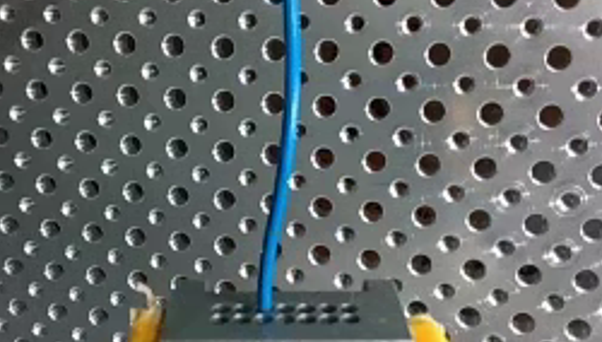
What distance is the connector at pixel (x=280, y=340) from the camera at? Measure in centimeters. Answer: I'd say 12.3 centimeters.
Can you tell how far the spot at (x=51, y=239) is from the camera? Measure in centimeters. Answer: Looks like 31.5 centimeters.
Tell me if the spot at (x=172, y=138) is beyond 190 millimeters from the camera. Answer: Yes
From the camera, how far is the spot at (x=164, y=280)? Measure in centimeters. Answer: About 30.9 centimeters from the camera.
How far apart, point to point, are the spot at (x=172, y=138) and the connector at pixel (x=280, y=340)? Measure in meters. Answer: About 0.181 meters.
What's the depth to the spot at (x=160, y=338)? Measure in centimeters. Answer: That's 12.2 centimeters.
